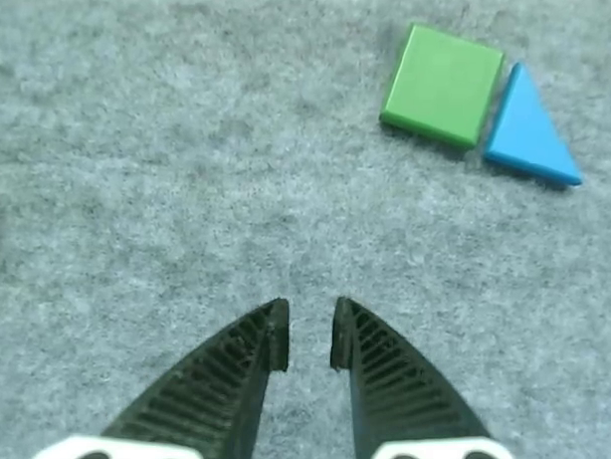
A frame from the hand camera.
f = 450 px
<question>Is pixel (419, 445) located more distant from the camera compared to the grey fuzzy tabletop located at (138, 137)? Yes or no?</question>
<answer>no</answer>
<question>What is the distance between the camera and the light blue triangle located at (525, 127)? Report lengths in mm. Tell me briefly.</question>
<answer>Around 159 mm.</answer>
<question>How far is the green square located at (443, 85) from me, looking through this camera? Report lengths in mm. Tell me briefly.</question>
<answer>158 mm or so.</answer>
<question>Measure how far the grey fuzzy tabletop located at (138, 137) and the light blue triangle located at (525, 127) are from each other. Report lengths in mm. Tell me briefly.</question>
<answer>142 mm</answer>
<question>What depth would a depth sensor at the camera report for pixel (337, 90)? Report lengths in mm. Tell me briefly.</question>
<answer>Looks like 168 mm.</answer>
